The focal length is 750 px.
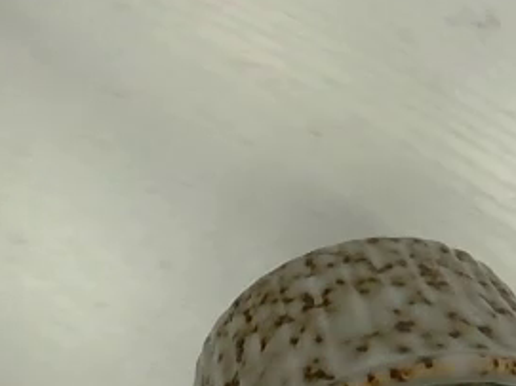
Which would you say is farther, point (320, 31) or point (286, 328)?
point (320, 31)

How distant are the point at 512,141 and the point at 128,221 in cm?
12.0

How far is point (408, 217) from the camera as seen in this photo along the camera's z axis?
0.747 feet

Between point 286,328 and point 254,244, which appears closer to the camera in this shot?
point 286,328

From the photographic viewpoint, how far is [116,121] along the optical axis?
24.7 centimetres

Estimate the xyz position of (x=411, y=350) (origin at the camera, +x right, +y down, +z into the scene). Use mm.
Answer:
(21, 21, 101)

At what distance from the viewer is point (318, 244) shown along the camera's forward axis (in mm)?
233

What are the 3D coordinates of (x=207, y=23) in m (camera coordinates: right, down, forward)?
(-0.016, -0.052, 0.241)

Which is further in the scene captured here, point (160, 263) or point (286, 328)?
point (160, 263)

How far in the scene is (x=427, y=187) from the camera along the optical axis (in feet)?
0.744

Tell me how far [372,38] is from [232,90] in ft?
0.145

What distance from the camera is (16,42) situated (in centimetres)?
25.4

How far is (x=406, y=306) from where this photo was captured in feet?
0.362

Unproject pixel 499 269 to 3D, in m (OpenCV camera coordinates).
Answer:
(0.071, 0.023, 0.222)

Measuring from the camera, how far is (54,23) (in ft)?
0.824

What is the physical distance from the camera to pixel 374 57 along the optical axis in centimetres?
23.1

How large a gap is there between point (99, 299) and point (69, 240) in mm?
22

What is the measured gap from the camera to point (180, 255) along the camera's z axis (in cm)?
24.2

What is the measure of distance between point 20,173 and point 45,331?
0.054 metres

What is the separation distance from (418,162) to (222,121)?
0.061 m

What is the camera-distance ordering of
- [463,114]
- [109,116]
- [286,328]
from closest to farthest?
[286,328], [463,114], [109,116]

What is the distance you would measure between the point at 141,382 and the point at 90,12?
122 millimetres

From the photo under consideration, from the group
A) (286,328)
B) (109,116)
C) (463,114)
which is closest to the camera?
(286,328)
